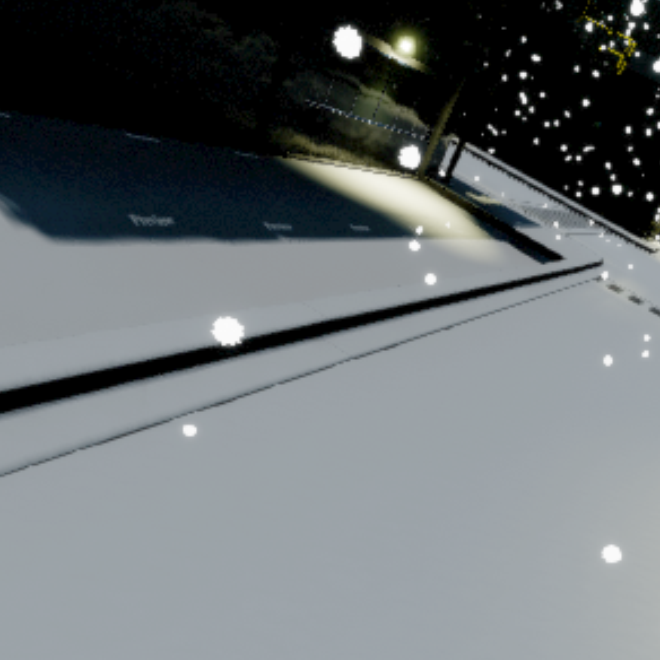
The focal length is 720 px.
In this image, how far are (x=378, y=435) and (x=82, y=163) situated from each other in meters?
5.43

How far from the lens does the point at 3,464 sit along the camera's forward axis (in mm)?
4237

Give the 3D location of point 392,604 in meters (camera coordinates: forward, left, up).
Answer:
(4.27, -0.37, -1.69)

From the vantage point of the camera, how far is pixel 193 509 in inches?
177

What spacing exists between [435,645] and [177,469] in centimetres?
200

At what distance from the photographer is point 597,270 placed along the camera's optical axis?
22.1m

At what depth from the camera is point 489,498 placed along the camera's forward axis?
6011 mm

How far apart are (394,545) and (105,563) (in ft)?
6.22

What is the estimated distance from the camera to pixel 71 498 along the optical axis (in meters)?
4.27

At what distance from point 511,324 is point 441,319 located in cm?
228

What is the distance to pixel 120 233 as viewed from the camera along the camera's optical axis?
27.6 feet

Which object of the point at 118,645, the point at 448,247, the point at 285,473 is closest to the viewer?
the point at 118,645

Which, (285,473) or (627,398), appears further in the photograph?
(627,398)

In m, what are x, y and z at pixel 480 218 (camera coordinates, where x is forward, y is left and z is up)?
(21.03, -4.37, 3.11)

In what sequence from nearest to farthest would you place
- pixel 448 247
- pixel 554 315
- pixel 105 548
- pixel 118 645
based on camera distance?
pixel 118 645, pixel 105 548, pixel 554 315, pixel 448 247

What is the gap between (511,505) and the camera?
604 cm

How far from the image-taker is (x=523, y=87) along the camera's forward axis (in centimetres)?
4400

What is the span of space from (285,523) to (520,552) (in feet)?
6.42

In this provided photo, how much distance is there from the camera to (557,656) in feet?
14.2

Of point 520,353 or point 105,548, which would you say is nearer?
point 105,548

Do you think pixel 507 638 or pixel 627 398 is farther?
pixel 627 398

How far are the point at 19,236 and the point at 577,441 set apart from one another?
19.7 feet

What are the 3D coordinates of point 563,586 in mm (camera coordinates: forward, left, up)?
(5123, -1785, -1961)
